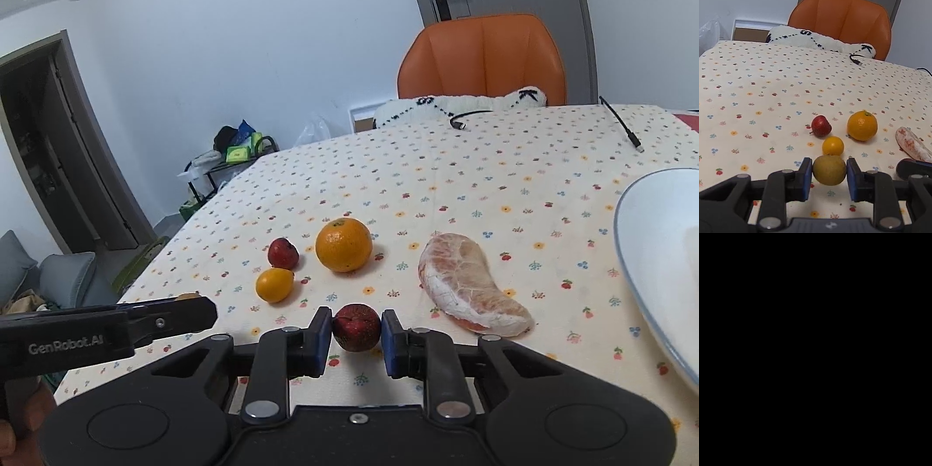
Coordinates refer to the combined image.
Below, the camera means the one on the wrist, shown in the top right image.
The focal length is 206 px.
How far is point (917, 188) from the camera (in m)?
0.084
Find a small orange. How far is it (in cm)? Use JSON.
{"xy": [833, 146], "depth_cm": 21.6}
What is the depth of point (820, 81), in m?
0.372
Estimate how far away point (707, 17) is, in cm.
132.4
